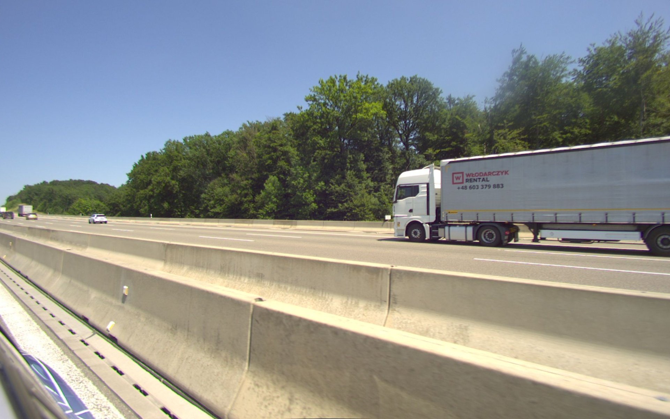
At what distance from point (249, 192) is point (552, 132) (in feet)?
180

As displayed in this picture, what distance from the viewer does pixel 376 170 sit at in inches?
2758

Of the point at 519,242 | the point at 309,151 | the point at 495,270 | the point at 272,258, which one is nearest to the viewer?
the point at 495,270

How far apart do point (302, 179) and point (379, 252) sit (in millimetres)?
46967

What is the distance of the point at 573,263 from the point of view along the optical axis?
1051 centimetres

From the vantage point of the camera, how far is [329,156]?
66489 mm

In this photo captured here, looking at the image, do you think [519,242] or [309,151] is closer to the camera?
[519,242]

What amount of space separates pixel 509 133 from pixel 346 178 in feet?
82.6

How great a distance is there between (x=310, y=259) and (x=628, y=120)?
68748mm

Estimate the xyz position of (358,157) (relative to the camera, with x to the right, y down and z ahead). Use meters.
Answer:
(4.94, -8.48, 60.07)

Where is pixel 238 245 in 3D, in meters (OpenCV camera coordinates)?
(-4.40, 1.76, 16.68)

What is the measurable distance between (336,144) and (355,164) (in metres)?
6.25

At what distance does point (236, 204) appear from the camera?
235 feet

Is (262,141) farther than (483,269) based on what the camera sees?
Yes

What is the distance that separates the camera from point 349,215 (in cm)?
5542

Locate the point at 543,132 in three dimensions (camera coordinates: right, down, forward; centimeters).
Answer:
(3526, -1219, 5752)

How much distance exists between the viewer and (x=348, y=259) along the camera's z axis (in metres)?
11.4

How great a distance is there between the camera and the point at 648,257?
38.5ft

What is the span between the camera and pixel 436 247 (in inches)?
624

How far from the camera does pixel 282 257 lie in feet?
39.0

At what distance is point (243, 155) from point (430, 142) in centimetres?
3911

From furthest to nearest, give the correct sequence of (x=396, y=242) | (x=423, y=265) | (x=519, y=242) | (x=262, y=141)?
(x=262, y=141) → (x=396, y=242) → (x=519, y=242) → (x=423, y=265)

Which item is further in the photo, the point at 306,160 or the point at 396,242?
the point at 306,160
